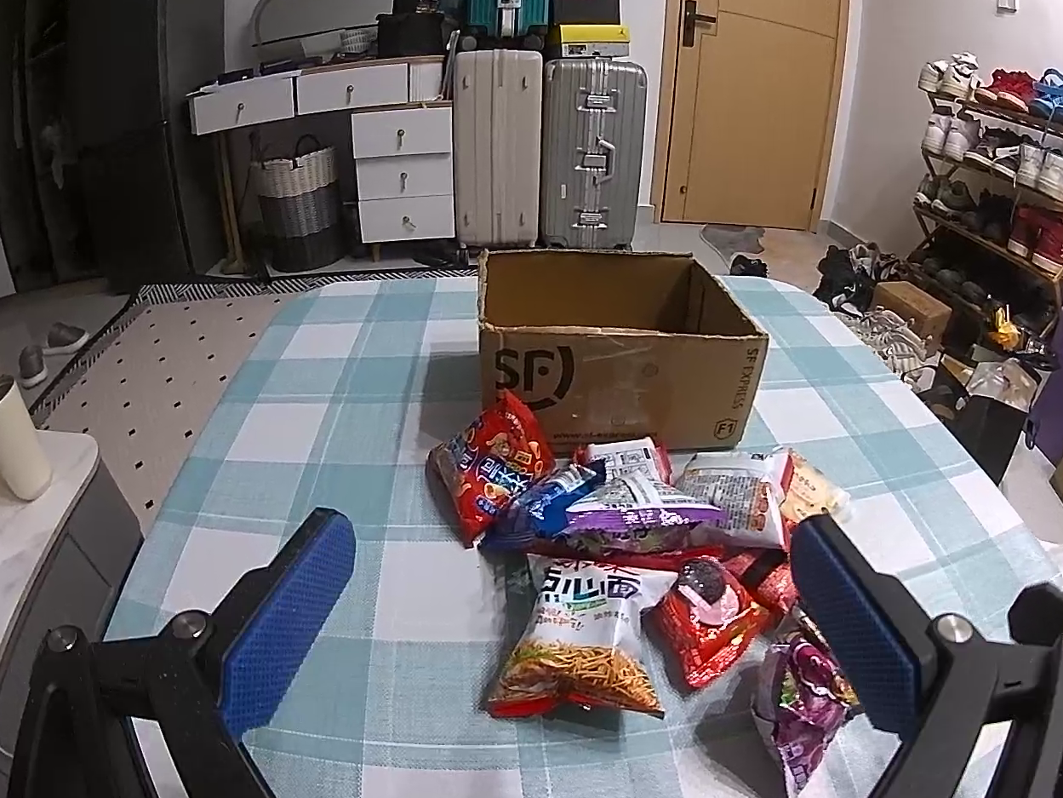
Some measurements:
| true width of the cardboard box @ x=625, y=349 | 234mm. |
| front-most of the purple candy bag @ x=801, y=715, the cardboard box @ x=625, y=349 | The purple candy bag. |
